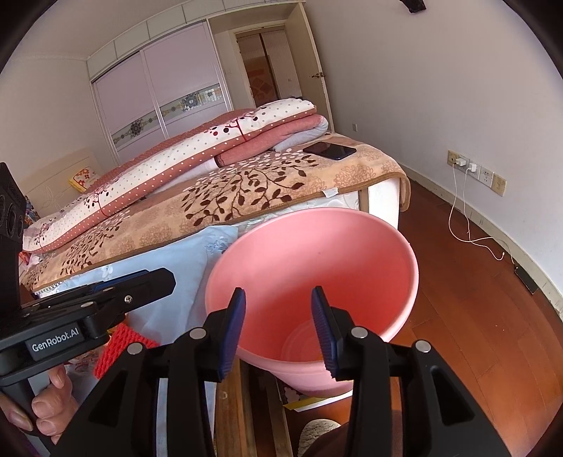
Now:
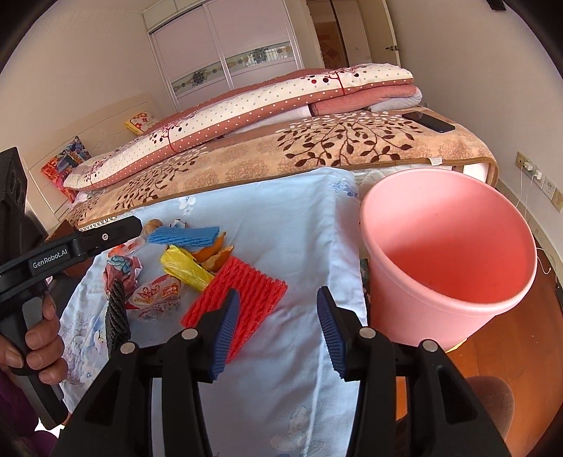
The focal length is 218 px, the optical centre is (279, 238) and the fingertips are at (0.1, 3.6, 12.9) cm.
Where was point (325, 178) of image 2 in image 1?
[203, 240]
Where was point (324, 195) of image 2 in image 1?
[198, 258]
